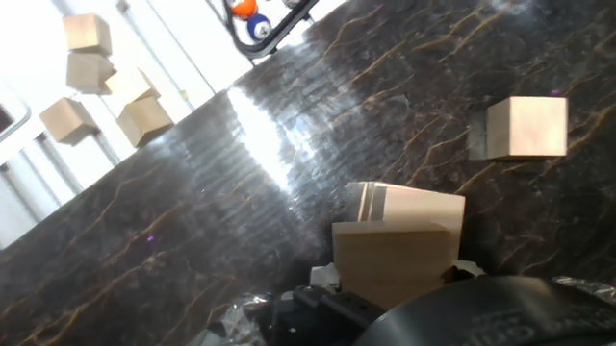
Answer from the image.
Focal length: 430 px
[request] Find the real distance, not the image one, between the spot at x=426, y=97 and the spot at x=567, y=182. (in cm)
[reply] ~15.9 centimetres
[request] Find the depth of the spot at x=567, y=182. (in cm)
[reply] ~42.4 centimetres
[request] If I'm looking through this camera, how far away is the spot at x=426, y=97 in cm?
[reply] ~42.2 centimetres
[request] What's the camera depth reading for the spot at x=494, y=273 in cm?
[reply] ~42.1 centimetres
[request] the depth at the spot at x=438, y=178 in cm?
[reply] ~42.1 centimetres
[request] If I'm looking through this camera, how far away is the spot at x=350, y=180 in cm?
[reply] ~41.9 centimetres
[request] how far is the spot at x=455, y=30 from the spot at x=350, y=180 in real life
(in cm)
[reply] ~17.7 centimetres
